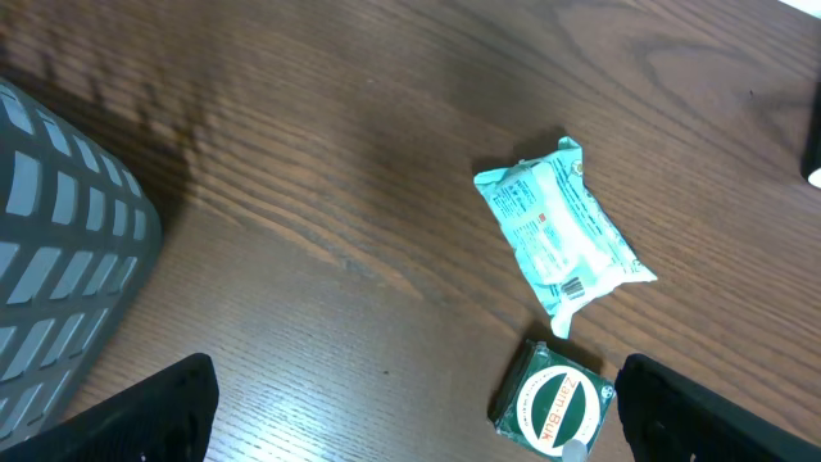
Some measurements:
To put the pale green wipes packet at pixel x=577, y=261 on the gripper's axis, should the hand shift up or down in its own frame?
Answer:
down
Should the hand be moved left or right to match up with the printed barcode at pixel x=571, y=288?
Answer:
right
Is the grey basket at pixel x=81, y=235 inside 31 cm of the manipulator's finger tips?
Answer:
yes
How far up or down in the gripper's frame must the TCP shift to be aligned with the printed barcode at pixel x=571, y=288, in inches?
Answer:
down by 3.2 in
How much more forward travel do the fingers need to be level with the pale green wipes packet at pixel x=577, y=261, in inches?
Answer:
roughly 6.5 in
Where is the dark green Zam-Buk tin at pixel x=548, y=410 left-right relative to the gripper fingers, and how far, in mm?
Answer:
right by 87 mm
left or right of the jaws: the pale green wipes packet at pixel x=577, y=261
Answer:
right
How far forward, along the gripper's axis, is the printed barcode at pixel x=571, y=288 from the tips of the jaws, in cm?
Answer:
roughly 15.8 cm
